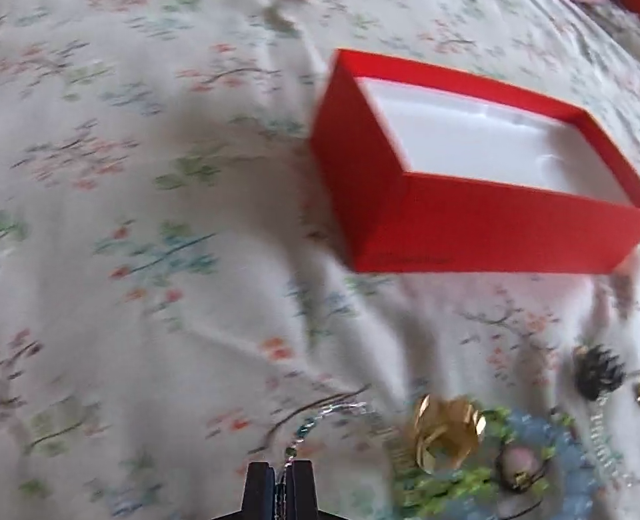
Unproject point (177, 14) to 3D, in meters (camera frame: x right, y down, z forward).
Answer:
(-0.098, -0.181, 0.310)

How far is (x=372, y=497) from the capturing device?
0.480 ft

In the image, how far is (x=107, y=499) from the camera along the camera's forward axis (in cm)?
12.3

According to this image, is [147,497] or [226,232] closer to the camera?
[147,497]

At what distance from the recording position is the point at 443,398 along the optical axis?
0.180 m

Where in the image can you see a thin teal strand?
[320, 419]

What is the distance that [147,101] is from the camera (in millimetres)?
237

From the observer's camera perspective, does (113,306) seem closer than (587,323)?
Yes

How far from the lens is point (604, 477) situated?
17.7 cm

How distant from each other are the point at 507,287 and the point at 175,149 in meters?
0.171

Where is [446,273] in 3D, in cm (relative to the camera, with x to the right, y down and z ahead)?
(5.8, 0.5, 22.0)

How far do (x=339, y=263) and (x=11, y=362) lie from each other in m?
0.133

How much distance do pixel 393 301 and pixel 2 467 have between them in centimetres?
16.1

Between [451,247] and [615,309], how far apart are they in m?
0.124

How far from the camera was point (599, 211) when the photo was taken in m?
0.209

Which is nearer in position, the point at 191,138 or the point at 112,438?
the point at 112,438

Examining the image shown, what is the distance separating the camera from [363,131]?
197mm

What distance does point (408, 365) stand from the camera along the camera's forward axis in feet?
0.603
